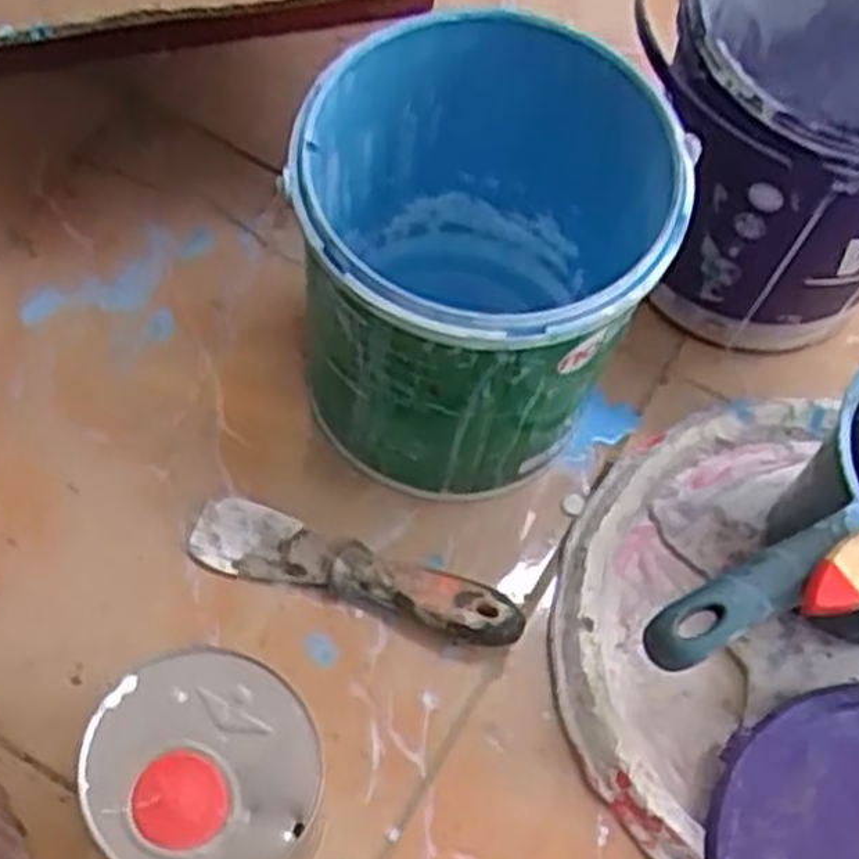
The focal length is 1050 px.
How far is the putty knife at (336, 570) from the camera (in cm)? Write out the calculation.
Opposite edges: (192, 523), (523, 633)
Physical span parallel to the image plane ≈ 19.8 cm
Span in the image = √((523 - 192)² + (633 - 523)²) = 349 px
Distance = focal length · physical span / span in the image = 1050 · 19.8 / 349 = 59.6 cm
